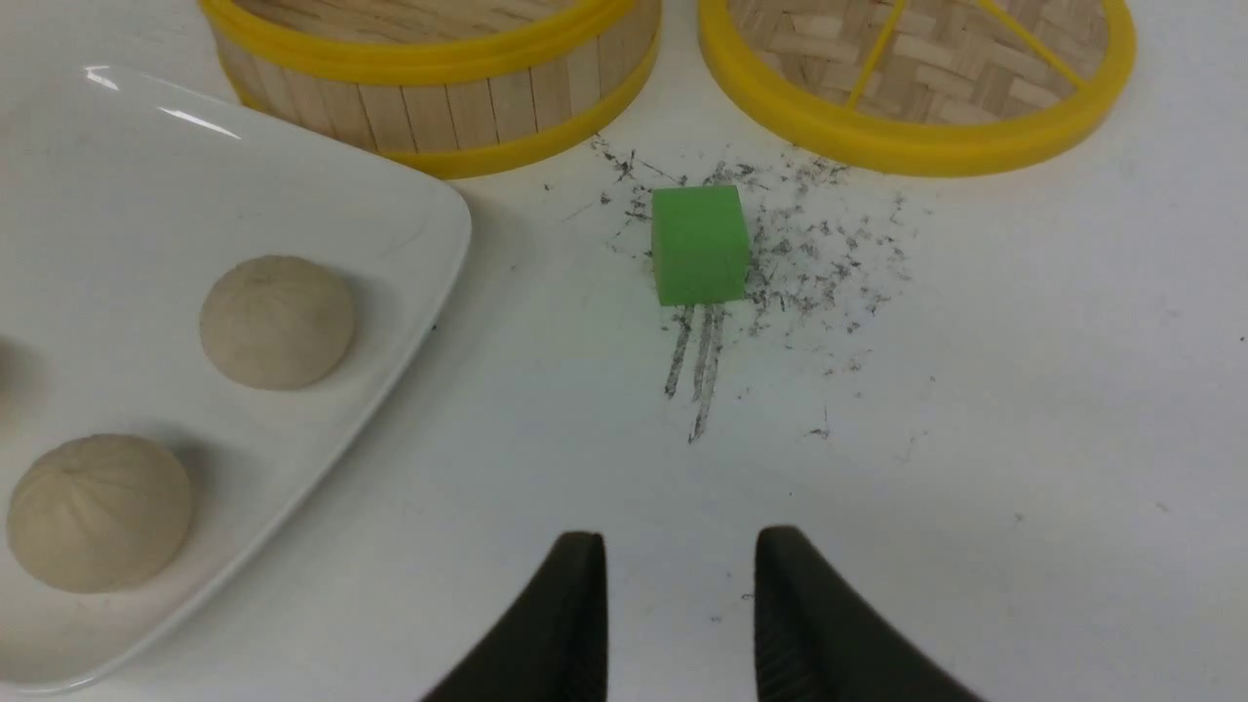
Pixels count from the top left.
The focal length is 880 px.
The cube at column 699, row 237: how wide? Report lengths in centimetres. 3.8 centimetres
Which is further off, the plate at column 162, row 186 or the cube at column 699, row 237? the plate
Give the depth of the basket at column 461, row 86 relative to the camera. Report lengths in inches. 14.5 inches
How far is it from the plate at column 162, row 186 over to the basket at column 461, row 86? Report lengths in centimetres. 14.4 centimetres
